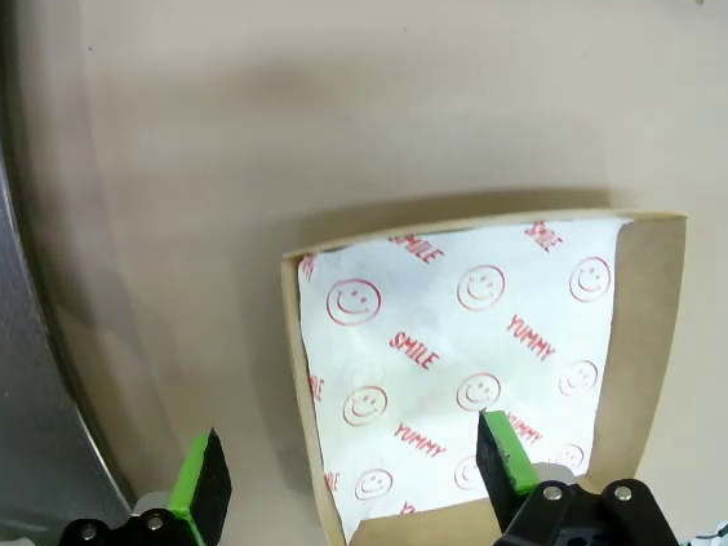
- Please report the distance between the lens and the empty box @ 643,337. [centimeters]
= 15.9
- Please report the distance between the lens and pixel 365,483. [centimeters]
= 18.0
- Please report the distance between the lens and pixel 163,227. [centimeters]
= 15.0
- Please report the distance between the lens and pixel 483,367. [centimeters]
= 16.7
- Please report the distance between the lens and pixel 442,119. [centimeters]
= 14.9
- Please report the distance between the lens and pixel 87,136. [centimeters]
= 13.6
